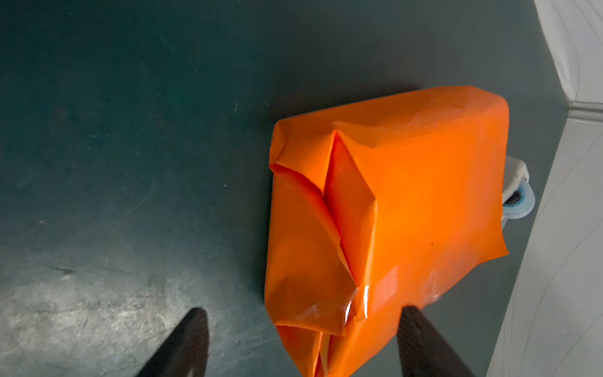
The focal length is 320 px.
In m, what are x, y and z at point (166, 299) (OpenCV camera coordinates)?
(-0.080, 0.060, 0.201)

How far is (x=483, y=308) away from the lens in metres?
0.603

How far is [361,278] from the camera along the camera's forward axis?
17.8 cm

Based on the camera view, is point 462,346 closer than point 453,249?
No

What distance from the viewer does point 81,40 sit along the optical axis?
13.7cm

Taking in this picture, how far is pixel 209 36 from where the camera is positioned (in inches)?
6.67

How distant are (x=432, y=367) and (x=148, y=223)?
0.154m

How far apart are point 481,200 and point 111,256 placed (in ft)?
0.879

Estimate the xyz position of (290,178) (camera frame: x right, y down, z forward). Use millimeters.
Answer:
(-6, -6, 188)

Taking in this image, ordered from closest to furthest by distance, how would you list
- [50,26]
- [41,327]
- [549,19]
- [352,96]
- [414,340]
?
[414,340]
[50,26]
[41,327]
[352,96]
[549,19]

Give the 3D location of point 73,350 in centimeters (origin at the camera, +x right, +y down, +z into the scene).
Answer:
(-11.7, 7.7, 17.7)

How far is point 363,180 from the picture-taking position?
0.545 ft

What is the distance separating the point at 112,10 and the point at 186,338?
0.136m

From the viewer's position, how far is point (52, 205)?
0.151m

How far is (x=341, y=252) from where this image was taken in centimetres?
17.8

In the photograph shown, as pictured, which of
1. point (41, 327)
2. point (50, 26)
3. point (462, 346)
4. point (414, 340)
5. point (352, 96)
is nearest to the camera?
point (414, 340)

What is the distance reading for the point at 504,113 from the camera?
0.264 meters

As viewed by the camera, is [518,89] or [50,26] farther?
[518,89]

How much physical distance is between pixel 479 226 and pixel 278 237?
181mm

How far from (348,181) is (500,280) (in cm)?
60.6

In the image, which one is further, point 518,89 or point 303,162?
point 518,89

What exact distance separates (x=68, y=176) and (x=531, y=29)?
0.566m

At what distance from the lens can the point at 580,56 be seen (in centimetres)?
53.1
